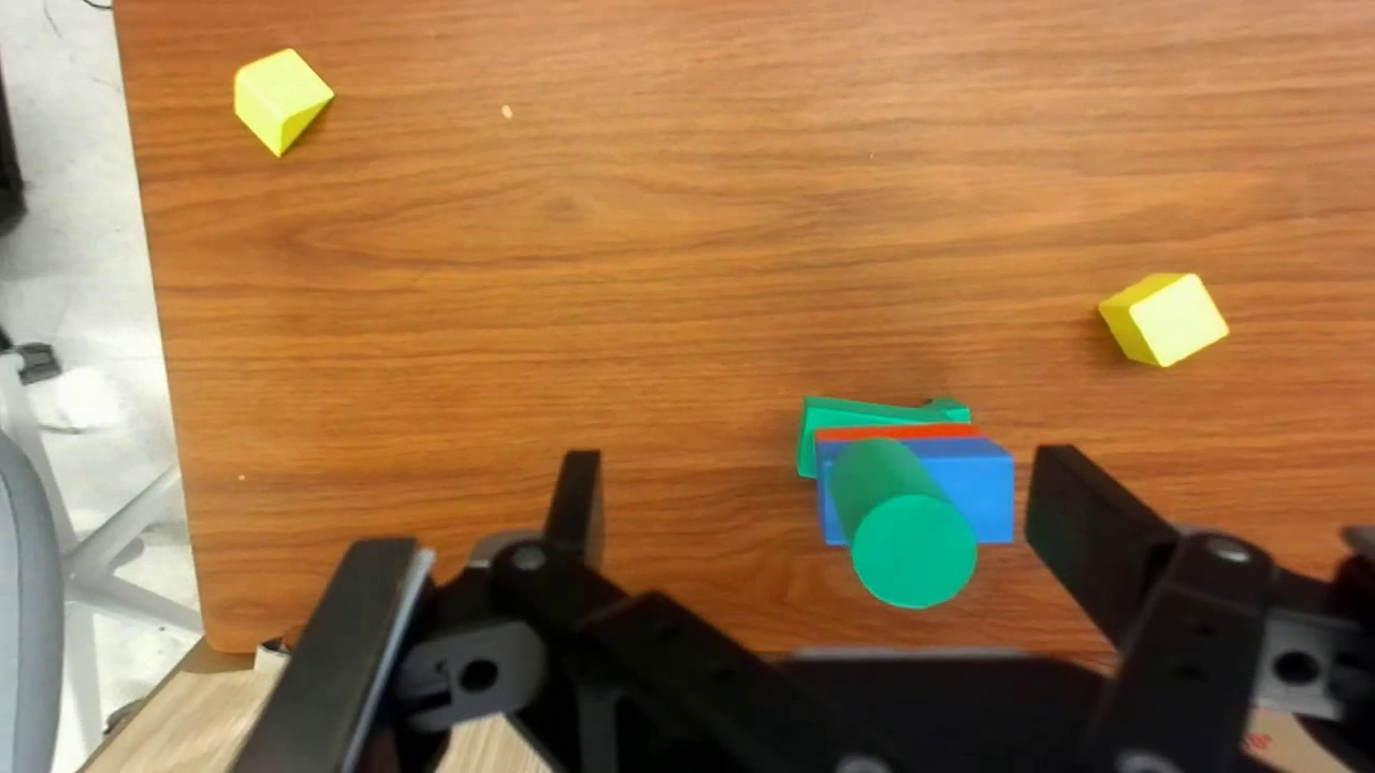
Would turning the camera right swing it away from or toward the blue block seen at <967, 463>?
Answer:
toward
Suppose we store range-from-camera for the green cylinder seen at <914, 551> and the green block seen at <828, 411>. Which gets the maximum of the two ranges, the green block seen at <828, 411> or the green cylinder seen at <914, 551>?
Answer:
the green block
